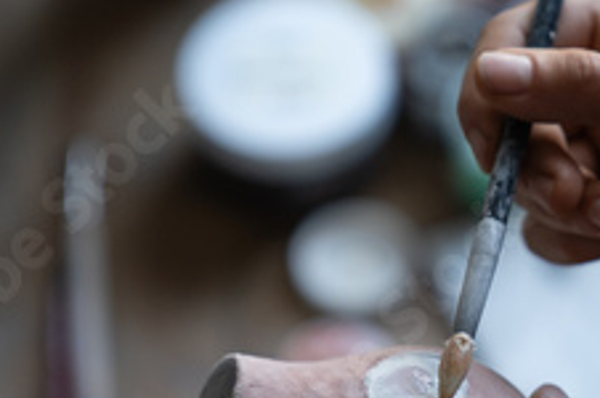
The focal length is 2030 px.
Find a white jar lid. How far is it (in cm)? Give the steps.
Pixel: (288, 83)
Endpoints: (176, 72), (396, 94)
Apparent size = sqrt((396 - 176)**2 + (94 - 72)**2) = 221 px
Real size ~ 9.5 cm
Depth = focal length * real size / apparent size = 2030 * 9.5 / 221 = 87.3 cm
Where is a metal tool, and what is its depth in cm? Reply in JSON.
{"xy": [102, 364], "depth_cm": 81.3}
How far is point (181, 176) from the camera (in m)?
0.877
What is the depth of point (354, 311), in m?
0.831
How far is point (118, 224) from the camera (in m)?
0.857
